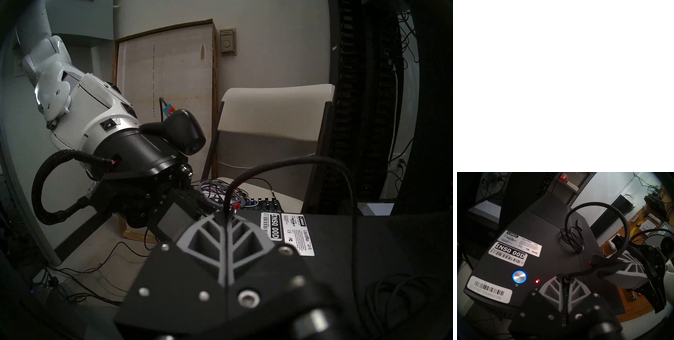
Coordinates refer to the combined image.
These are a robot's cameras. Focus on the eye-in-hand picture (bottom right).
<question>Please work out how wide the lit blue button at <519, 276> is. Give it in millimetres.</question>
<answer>18 mm</answer>
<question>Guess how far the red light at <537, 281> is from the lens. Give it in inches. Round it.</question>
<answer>4 in</answer>
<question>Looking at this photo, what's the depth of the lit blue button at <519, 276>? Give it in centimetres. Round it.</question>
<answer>10 cm</answer>
